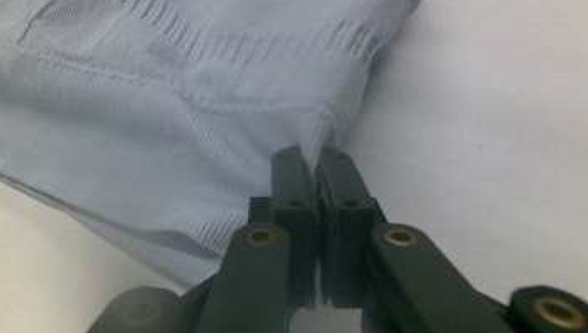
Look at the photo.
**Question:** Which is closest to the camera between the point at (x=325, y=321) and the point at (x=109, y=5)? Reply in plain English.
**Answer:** Closer: the point at (x=325, y=321)

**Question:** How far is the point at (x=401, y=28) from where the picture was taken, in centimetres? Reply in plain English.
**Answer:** Looks like 17.6 cm.

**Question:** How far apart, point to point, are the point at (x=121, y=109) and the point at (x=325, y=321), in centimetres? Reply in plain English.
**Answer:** Best guess: 11.6 cm.

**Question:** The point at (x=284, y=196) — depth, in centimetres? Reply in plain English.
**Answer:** The depth is 8.2 cm.

